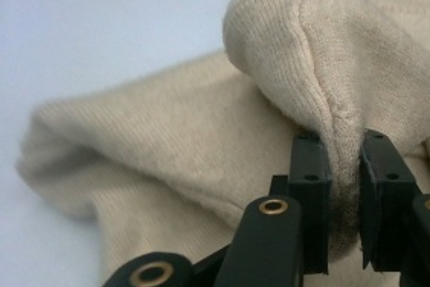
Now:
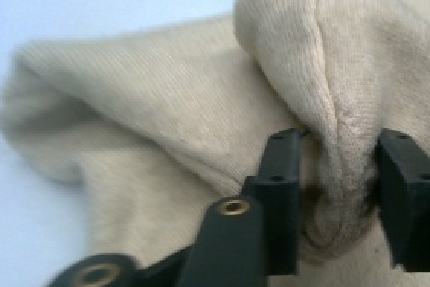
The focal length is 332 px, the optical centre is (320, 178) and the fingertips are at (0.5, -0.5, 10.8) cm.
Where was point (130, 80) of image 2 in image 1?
[130, 125]
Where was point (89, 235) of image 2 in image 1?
[100, 264]
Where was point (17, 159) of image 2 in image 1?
[38, 200]
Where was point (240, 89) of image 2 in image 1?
[230, 120]
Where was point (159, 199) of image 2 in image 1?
[162, 229]
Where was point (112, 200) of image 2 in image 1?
[120, 232]
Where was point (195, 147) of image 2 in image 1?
[193, 178]
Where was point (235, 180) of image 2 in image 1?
[233, 204]
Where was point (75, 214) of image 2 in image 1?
[88, 246]
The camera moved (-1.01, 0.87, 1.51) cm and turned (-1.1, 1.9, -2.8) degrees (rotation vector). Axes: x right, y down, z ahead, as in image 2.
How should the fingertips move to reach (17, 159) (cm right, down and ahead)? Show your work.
Match in image 1: (38, 200)
Lens distortion: small
With the camera's turn undone = (38, 200) rotated by (1.1, -1.9, 2.8) degrees = (18, 180)
Disparity in y = 180 - 159 = 21 px
Pixels from centre = 180 - 178 = 2 px
Depth = (focal length × move down - pixels from centre × move ahead) / disparity = (332 × 0.87 - 2 × 1.51) / 21 = (288.84 - 3.02) / 21 = 285.82 / 21 = 13.6 cm
Right of the camera = (x - centre x) × depth / focal length = (17 - 320) × 13.6 / 332 = -12.4 cm
Down from the camera = (y - centre y) × depth / focal length = (159 - 178) × 13.6 / 332 = -0.8 cm
Offset = (right, down, depth) - fingertips = (-12.4, -0.8, 13.6) - (0.5, -0.5, 10.8) = (-12.9, -0.3, 2.8) cm
Between the fingers? no
